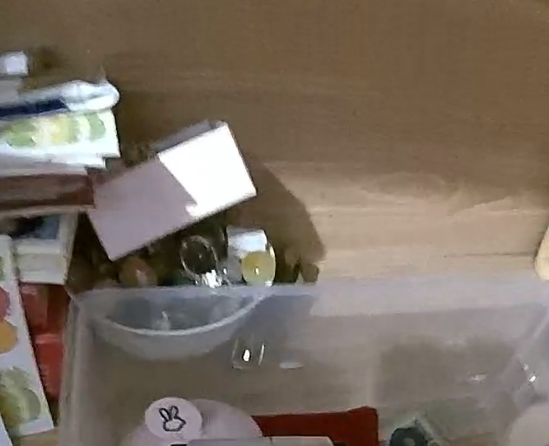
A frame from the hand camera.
> How far is the point at (96, 327) from me, looking through this camera in meters?
0.196
> Depth estimate for the point at (539, 169), please. Use meters.
0.367
> For the log: distance between the point at (239, 360) and the point at (399, 101) in meters?
0.185
> Which of the point at (399, 101) and the point at (90, 261) is at the front, depth-wise?
point at (90, 261)
> The point at (147, 260) — depth in meters?
0.226
> How far away from the viewer does the point at (248, 139) sit in meters?
0.292
> What's the distance from my viewpoint to the point at (239, 360) in meters?
0.235
> Distance from the point at (248, 139) to the point at (90, 261) in meters?
0.119
